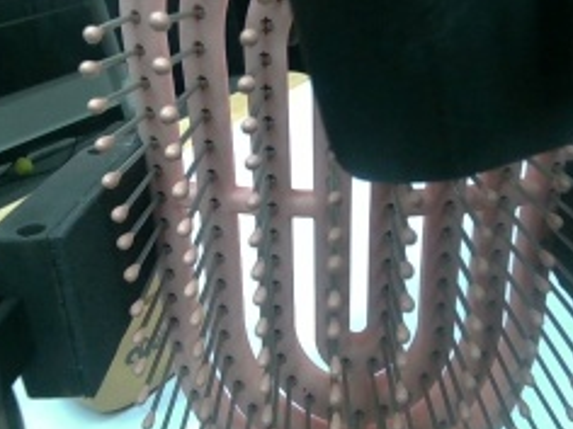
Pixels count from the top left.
Say how far the surface at column 171, row 279 is from the pink brush @ column 345, row 316.
1. 1.2 inches
2. 0.5 inches
3. 0.8 inches
4. 2.1 inches
Answer: 1
Camera-to-pink brush @ column 345, row 316 range?
1. 3.6 inches
2. 1.9 inches
Answer: 1
Do you think the surface at column 49, row 168 or the surface at column 103, row 301 is closer to the camera?
1. the surface at column 103, row 301
2. the surface at column 49, row 168
Answer: 1
What's the distance from my viewpoint to the surface at column 433, row 413?
1. 5.6 inches
2. 4.0 inches
Answer: 2
distance camera the surface at column 244, row 328
1. 4.0 inches
2. 16.5 inches
3. 8.1 inches
Answer: 1
